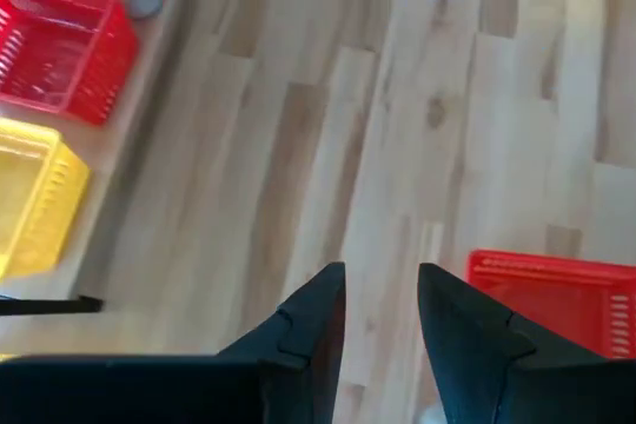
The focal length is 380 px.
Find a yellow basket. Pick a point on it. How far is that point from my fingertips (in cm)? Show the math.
Where the fingertips would meet: pixel (389, 282), depth ~ 11.0 cm
Yellow basket: pixel (42, 171), depth ~ 26.5 cm
Forward = object depth - fingertip depth = 26.5 - 11.0 = 15.5 cm
Right of the fingertips ~ -22.9 cm
Down from the fingertips ~ -5.0 cm
Distance = sqrt(forward**2 + right**2 + down**2) = sqrt(15.5**2 + (-22.9)**2 + (-5.0)**2) = 28.1 cm
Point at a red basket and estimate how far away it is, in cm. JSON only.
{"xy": [57, 46], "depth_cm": 37.0}
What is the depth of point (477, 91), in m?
0.382
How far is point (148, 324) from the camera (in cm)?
34.1
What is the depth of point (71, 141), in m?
0.331
